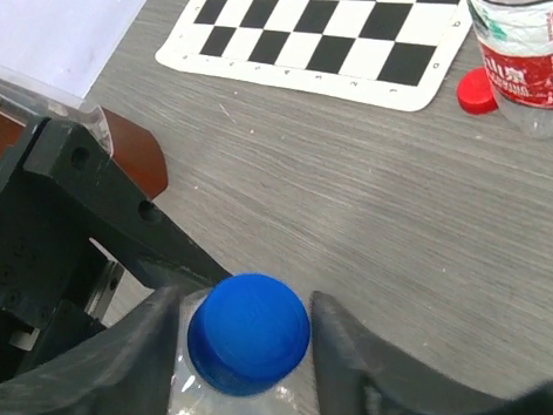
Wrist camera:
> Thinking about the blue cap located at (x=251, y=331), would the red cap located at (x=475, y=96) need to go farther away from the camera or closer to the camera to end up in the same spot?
closer
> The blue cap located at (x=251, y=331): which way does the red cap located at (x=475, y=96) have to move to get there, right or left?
left
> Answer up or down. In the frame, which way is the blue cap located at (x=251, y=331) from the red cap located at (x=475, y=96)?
down
